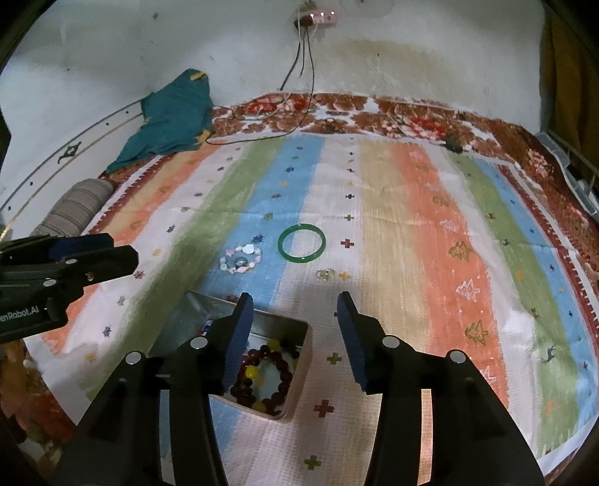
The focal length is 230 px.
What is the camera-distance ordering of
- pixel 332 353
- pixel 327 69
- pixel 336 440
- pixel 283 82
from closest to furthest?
1. pixel 336 440
2. pixel 332 353
3. pixel 327 69
4. pixel 283 82

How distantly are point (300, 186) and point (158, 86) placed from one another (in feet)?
3.89

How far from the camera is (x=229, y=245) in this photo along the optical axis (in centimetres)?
36.3

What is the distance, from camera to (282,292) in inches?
11.58

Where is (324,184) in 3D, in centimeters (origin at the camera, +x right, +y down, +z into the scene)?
(5.2, -12.4, 46.1)

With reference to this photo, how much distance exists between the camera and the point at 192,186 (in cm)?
51.2

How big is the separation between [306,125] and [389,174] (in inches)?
16.06

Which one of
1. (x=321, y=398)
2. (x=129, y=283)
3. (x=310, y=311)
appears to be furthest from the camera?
(x=129, y=283)

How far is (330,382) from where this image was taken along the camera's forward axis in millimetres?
203

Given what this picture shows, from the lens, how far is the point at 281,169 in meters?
0.52

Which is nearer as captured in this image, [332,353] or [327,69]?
[332,353]

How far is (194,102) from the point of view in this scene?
83.1cm

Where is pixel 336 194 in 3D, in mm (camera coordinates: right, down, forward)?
(70, -95, 428)

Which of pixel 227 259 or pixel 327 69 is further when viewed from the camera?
pixel 327 69

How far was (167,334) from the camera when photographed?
19.4cm

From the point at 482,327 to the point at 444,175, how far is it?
0.39 metres

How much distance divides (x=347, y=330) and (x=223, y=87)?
1183 millimetres

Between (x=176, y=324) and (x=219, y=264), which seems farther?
(x=219, y=264)

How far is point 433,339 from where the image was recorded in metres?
0.22

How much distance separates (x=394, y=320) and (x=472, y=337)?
11.3 cm

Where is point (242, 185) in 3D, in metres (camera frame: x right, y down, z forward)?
(-0.126, -0.130, 0.490)

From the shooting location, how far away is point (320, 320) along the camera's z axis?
26.1 centimetres

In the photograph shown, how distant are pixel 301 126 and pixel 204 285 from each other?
651mm
